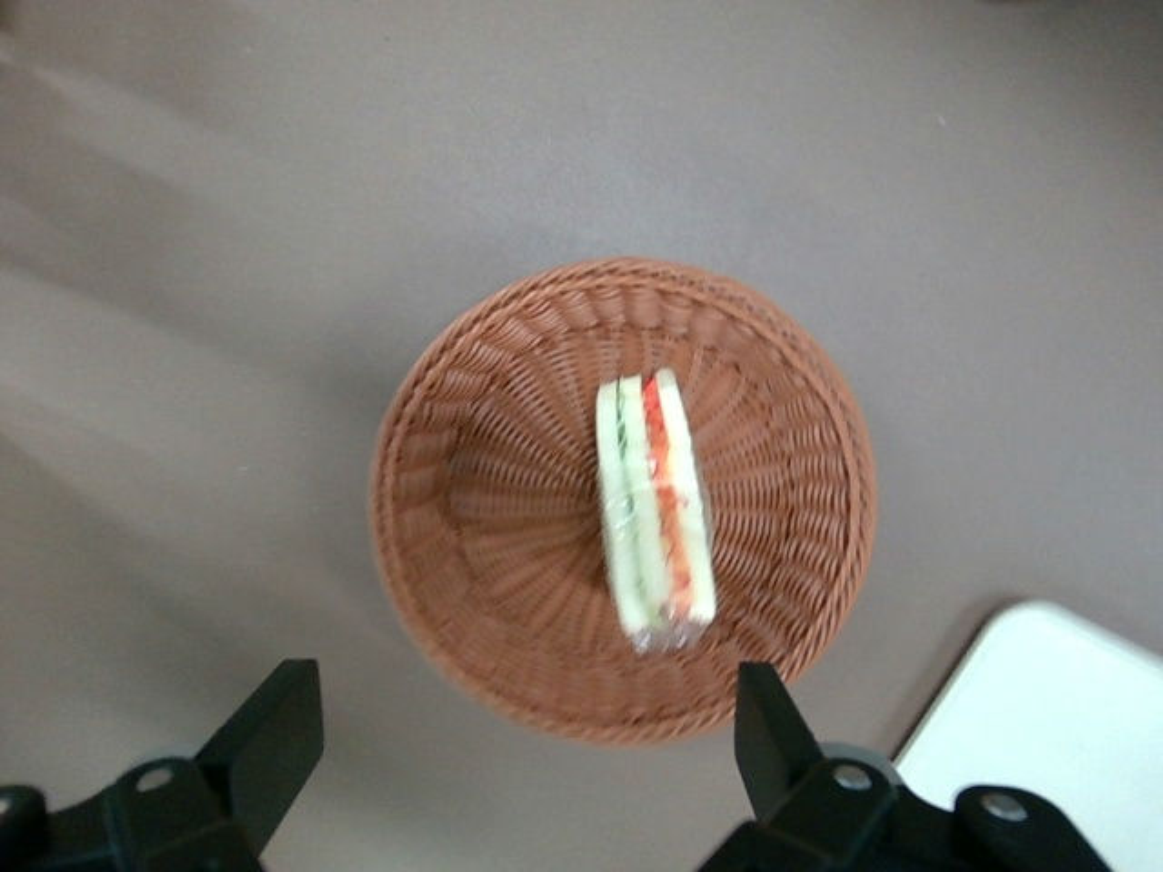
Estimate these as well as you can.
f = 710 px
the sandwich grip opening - 5.4 centimeters
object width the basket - 28.9 centimeters
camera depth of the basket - 45.7 centimeters
